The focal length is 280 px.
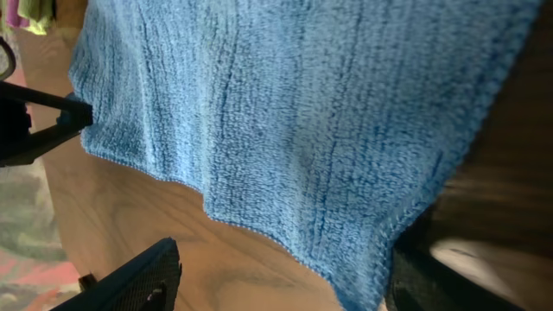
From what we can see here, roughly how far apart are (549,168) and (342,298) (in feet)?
0.240

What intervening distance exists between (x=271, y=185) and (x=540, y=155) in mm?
87

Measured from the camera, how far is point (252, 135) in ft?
0.403

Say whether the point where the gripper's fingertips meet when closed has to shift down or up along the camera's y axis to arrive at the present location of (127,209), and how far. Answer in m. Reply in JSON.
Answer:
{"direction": "down", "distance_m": 0.022}

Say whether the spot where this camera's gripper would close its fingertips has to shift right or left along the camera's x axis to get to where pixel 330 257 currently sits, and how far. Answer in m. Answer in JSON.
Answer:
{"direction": "right", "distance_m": 0.021}

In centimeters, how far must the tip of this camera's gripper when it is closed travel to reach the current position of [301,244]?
2.1

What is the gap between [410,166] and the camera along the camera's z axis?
8.2 cm

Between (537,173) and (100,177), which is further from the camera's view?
(100,177)

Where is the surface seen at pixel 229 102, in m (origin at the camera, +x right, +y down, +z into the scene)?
(-0.020, -0.023, 0.125)

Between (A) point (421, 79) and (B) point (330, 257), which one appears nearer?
(A) point (421, 79)

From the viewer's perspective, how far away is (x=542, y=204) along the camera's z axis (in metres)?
0.066

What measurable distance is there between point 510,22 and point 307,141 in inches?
2.51

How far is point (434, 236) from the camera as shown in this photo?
0.275ft

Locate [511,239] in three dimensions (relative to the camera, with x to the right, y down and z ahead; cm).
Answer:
(6.1, 2.2, 7.1)

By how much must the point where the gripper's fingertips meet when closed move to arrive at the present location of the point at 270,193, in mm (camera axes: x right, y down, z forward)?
(-2, -17, 29)

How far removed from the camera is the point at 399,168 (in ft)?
0.276

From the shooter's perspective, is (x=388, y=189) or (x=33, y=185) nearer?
(x=388, y=189)

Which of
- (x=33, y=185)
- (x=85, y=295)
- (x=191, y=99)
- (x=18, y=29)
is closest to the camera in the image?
(x=85, y=295)

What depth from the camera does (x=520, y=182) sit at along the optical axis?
0.222 feet

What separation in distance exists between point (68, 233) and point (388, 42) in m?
0.724

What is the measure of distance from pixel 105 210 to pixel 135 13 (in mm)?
270

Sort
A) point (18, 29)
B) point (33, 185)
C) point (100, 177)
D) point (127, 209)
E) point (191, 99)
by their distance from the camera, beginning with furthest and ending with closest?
1. point (33, 185)
2. point (18, 29)
3. point (100, 177)
4. point (127, 209)
5. point (191, 99)

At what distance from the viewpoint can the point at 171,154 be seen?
174mm

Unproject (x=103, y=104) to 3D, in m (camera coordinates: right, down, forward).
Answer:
(-0.127, -0.037, 0.207)

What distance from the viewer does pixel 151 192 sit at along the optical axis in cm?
23.2

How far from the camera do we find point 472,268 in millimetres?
79

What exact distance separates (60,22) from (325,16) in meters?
0.384
